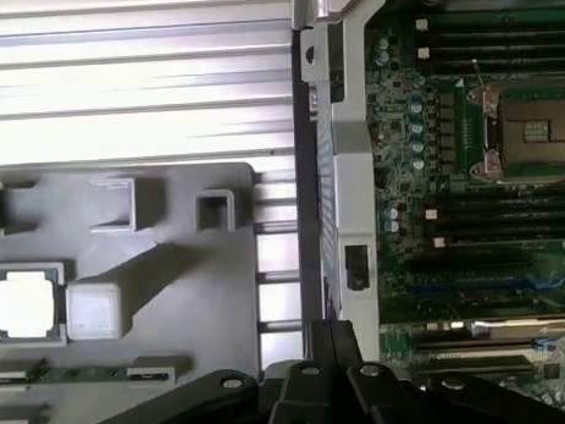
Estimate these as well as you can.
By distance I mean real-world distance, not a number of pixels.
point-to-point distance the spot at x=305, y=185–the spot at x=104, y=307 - 17.5 cm
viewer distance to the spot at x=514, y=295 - 33.5 cm
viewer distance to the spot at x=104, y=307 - 23.7 cm
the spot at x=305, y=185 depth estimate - 36.1 cm
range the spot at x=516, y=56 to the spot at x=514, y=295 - 17.5 cm
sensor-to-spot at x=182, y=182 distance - 37.5 cm
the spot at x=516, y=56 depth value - 34.8 cm
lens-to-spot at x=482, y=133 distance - 34.9 cm
